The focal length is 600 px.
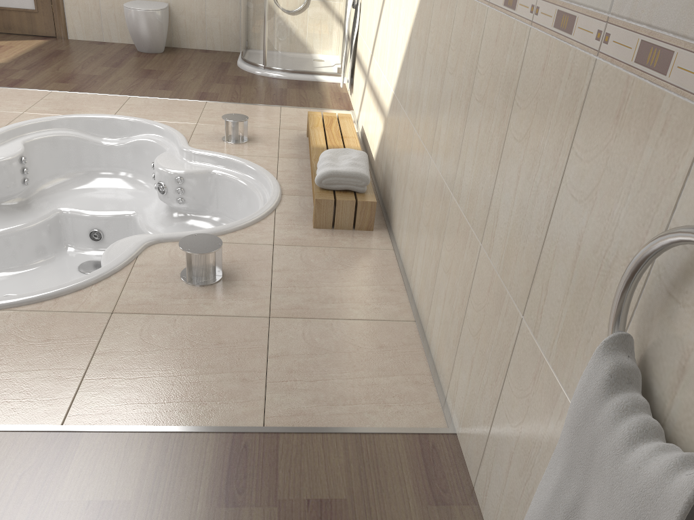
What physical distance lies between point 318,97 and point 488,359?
3.42 m

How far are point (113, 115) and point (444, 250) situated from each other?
260 centimetres

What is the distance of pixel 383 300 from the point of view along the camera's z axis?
213 cm

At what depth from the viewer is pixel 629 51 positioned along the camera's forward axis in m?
0.86

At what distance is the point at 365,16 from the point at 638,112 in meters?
3.24

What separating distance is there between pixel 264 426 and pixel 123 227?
2251 mm

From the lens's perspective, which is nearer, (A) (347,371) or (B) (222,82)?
(A) (347,371)

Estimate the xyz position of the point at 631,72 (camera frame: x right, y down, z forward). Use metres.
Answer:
(0.41, -0.27, 0.85)

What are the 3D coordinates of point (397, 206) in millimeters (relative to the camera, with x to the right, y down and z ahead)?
(211, -226, 2516)

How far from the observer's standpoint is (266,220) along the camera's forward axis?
8.51 ft

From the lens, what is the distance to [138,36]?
503 centimetres

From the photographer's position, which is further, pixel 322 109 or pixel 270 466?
pixel 322 109

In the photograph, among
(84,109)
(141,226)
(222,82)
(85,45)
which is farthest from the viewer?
(85,45)

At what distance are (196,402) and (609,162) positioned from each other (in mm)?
1189

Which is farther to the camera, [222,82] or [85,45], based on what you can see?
[85,45]

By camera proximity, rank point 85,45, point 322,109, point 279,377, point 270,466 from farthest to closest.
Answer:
1. point 85,45
2. point 322,109
3. point 279,377
4. point 270,466

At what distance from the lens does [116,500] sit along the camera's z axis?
4.35 ft

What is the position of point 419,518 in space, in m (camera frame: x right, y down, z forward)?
(0.16, 0.58, 1.36)

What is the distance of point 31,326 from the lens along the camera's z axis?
182 cm

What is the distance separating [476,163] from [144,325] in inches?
44.1

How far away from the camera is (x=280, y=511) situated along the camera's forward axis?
1.34m

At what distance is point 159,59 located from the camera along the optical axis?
16.4 ft

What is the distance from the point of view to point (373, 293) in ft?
7.09
